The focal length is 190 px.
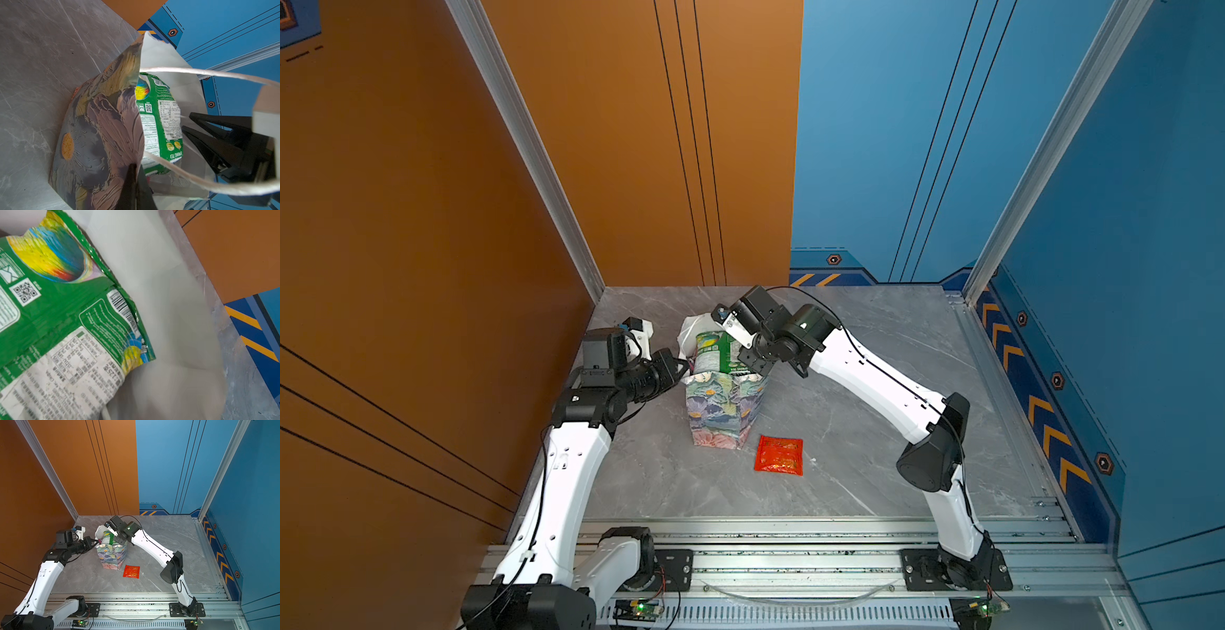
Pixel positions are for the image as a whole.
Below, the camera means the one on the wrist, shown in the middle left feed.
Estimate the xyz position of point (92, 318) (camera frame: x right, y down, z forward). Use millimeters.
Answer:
(-31, 2, 118)

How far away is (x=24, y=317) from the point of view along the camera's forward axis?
9.2 cm

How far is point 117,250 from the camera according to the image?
5.05 inches

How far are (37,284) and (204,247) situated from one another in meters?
0.456

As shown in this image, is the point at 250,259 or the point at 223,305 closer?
the point at 250,259

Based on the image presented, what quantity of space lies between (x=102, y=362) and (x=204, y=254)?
453mm

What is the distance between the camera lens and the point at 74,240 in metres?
0.136

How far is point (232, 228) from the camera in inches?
17.30

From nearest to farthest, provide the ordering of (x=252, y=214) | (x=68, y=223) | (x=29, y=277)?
(x=29, y=277) < (x=68, y=223) < (x=252, y=214)

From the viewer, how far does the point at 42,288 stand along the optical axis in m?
0.103

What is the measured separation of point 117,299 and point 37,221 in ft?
0.270

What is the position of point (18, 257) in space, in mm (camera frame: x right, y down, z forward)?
(-71, -32, 102)

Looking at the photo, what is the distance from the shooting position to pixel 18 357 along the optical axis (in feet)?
0.281

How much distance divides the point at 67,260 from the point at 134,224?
4.7cm

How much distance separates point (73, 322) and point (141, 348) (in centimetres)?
5.3

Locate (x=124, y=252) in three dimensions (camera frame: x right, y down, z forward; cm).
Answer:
(-1.1, -3.7, 12.5)

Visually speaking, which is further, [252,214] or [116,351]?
[252,214]

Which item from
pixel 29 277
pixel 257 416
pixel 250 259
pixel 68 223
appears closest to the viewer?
pixel 29 277

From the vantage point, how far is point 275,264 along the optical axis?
0.423 m

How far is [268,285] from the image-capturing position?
44.8 cm

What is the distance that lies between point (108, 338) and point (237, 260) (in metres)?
0.423

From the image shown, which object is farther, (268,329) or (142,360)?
(268,329)

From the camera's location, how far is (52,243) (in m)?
0.119
